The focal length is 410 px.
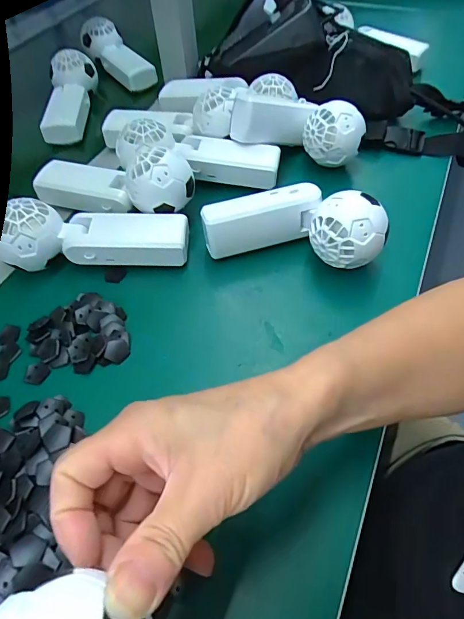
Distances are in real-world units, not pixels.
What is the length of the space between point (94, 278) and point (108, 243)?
3.8 cm

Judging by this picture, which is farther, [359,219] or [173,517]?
[359,219]

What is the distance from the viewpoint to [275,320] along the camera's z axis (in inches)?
13.17

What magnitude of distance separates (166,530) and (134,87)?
0.616 m

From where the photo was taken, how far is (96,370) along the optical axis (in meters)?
0.316

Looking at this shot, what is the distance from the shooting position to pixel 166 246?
351 mm

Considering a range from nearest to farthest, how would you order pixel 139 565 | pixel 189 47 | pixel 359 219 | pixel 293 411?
pixel 139 565, pixel 293 411, pixel 359 219, pixel 189 47

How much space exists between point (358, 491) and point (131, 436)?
0.167 meters

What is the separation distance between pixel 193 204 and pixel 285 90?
0.168m

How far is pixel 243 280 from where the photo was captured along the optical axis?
36.5 centimetres

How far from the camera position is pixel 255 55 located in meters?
0.515

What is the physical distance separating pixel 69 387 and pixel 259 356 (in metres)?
0.147

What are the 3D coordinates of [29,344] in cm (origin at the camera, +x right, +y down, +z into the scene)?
(-16.4, 2.9, 32.9)

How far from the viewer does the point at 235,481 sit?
161mm

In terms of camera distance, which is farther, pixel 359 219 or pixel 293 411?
pixel 359 219

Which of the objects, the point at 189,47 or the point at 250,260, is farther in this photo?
the point at 189,47

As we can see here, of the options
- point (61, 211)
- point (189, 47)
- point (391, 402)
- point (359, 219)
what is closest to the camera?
point (391, 402)

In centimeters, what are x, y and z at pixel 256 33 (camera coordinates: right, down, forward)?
(3.3, -37.4, 55.0)

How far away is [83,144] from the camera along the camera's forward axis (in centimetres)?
52.8

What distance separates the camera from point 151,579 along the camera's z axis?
142mm

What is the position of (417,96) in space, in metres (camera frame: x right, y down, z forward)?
(0.216, -0.248, 0.473)

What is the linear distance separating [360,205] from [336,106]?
0.560 feet

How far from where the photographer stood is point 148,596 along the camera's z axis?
0.137 m
